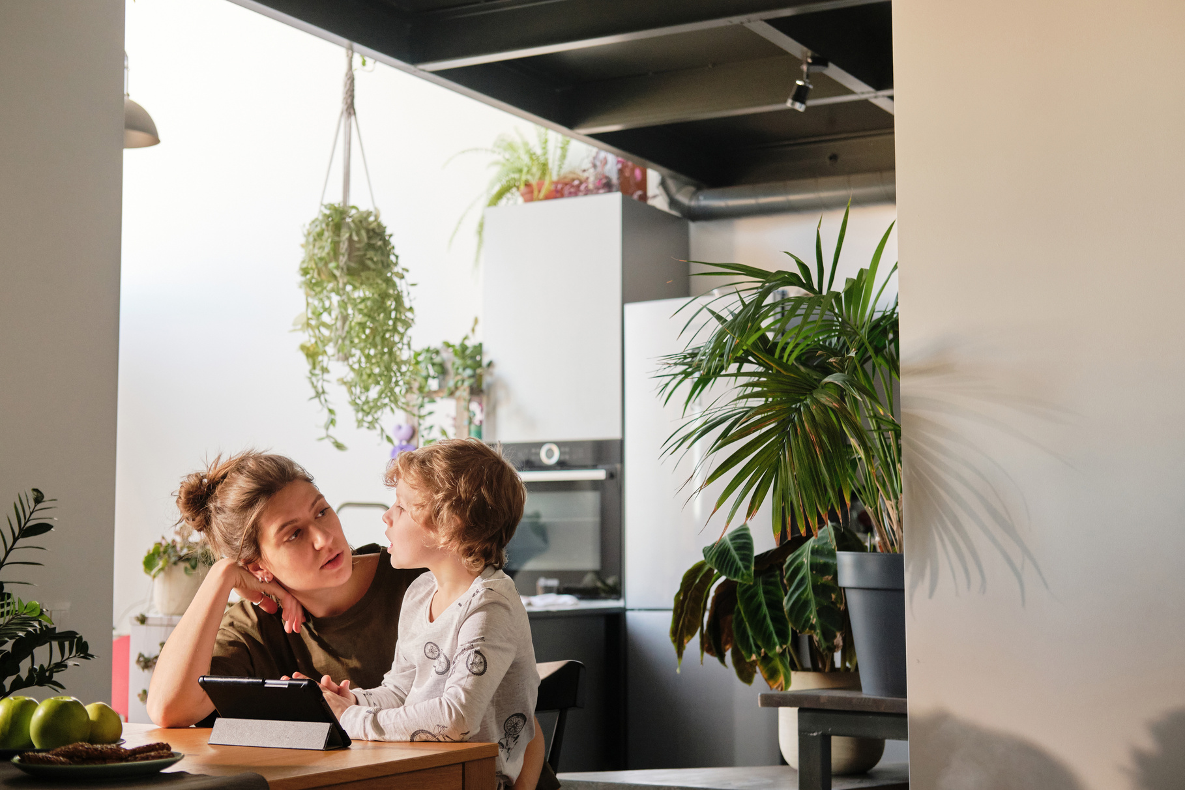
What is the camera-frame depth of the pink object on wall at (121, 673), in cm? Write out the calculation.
Opposite edges: (125, 635), (123, 720)
True size parallel to the image plane ≈ 36.9 cm
Size in pixels = √((125 - 123)² + (720 - 635)²) = 85 px
Focal length ≈ 1190 px
Distance = focal length · true size / size in pixels = 1190 · 36.9 / 85 = 516.6 cm
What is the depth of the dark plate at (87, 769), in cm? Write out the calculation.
Opposite edges: (10, 763), (182, 760)
True size parallel to the image plane ≈ 18.5 cm
Size in pixels = √((182 - 10)² + (763 - 760)²) = 172 px
Distance = focal length · true size / size in pixels = 1190 · 18.5 / 172 = 128.0 cm
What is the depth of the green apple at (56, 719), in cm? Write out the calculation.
Opposite edges: (30, 722), (89, 722)
True size parallel to the image plane ≈ 7.0 cm
Size in pixels = 89 - 30 = 59 px
Distance = focal length · true size / size in pixels = 1190 · 7.0 / 59 = 141.2 cm
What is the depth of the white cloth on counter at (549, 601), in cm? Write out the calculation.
Opposite edges: (522, 603), (579, 600)
True size parallel to the image plane ≈ 20.9 cm
Size in pixels = √((579 - 522)² + (603 - 600)²) = 57 px
Distance = focal length · true size / size in pixels = 1190 · 20.9 / 57 = 436.3 cm
